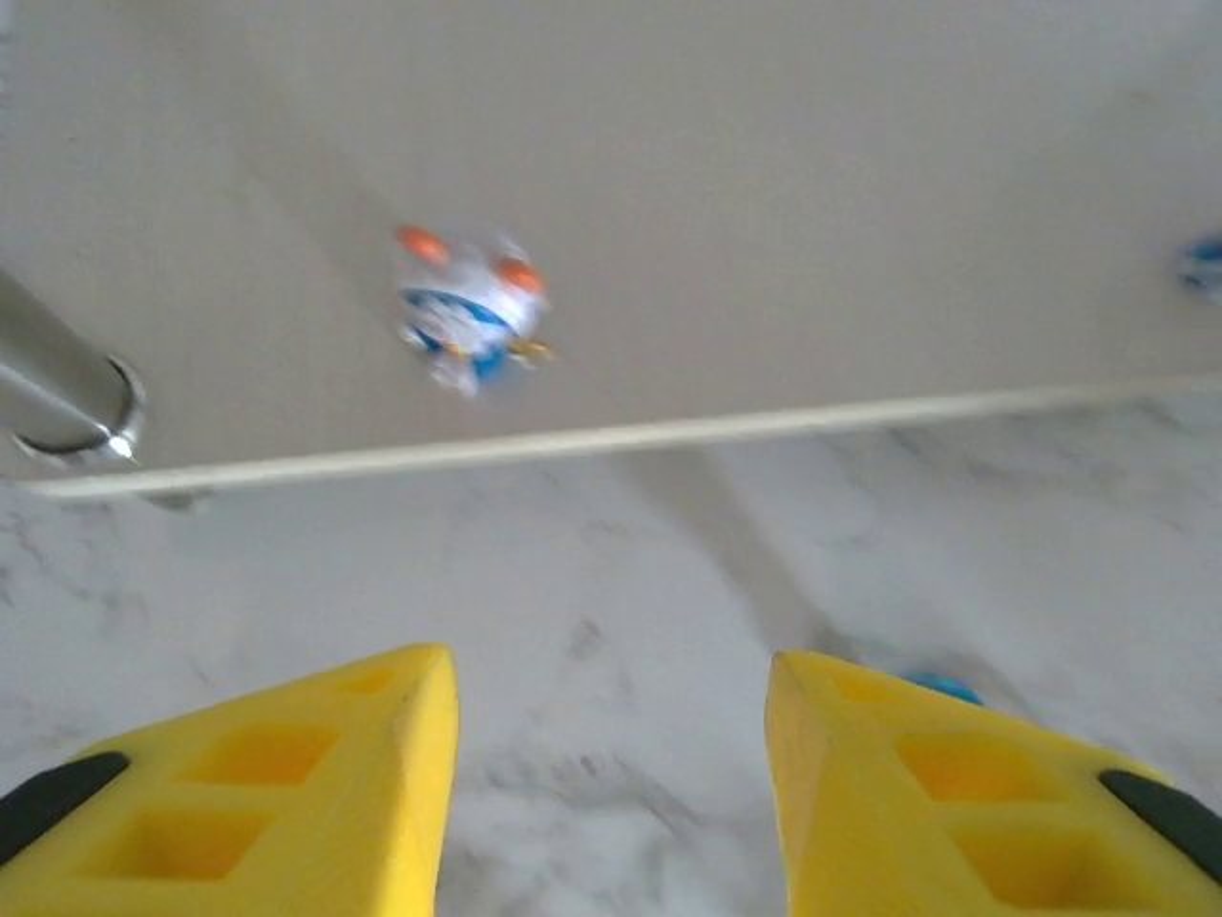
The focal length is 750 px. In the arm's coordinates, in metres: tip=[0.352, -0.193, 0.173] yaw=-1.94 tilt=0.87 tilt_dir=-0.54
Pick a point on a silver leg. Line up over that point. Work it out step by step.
Silver leg: at (67, 392)
Spot straight below the gripper: (519, 704)
Gap right in the picture: about -0.108 m
Gap up in the picture: about 0.061 m
Picture right, in the arm's axes = (cos(yaw), sin(yaw)) = (cos(-1.94), sin(-1.94)) = (-0.361, -0.933)
Picture up, in the arm's axes = (-sin(yaw), cos(yaw)) = (0.933, -0.361)
Move = gap right * picture right + gap up * picture up = -0.108 * (-0.361, -0.933) + 0.061 * (0.933, -0.361) = (0.096, 0.079) m
Target = tip + move = (0.352, -0.193) + (0.096, 0.079) = (0.448, -0.114) m
Length of the move = sqrt(0.096^2 + 0.079^2) = 0.124 m
Lined up before moving (within 0.02 m)? 0.124 >= 0.02, so no
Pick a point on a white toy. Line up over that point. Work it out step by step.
White toy: at (468, 306)
Spot straight below the gripper: (519, 704)
Gap right in the picture: about -0.024 m
Gap up in the picture: about 0.083 m
Picture right, in the arm's axes = (cos(yaw), sin(yaw)) = (cos(-1.94), sin(-1.94)) = (-0.361, -0.933)
Picture up, in the arm's axes = (-sin(yaw), cos(yaw)) = (0.933, -0.361)
Move = gap right * picture right + gap up * picture up = -0.024 * (-0.361, -0.933) + 0.083 * (0.933, -0.361) = (0.086, -0.008) m
Target = tip + move = (0.352, -0.193) + (0.086, -0.008) = (0.438, -0.201) m
Length of the move = sqrt(0.086^2 + (-0.008)^2) = 0.086 m
Lined up before moving (within 0.02 m)? 0.086 >= 0.02, so no
